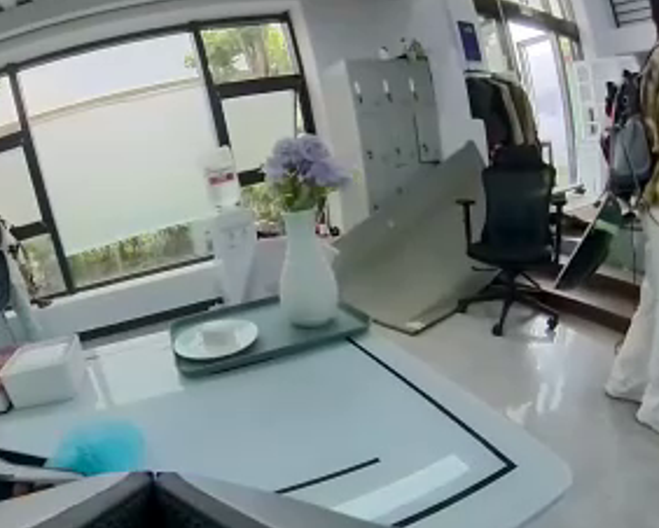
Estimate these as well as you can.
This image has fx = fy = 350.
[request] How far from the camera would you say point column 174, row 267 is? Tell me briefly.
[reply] I'd say 311 cm.
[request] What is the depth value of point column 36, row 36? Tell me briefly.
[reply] About 194 cm.
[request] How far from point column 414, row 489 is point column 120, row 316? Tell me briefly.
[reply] About 291 cm apart.
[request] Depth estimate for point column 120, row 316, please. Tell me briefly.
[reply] I'd say 259 cm.
